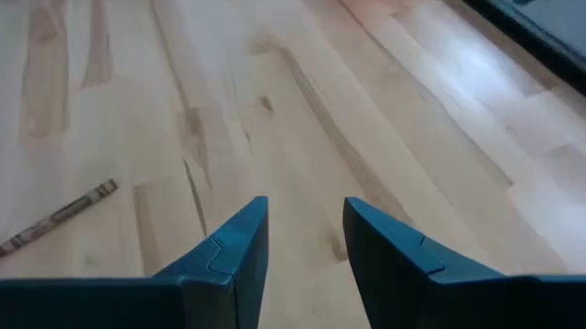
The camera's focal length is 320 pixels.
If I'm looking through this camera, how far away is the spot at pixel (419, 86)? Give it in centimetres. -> 30.7
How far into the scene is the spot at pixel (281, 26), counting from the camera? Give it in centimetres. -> 35.6
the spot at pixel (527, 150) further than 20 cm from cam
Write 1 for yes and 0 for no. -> 1
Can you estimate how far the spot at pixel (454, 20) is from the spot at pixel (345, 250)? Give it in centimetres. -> 30.4
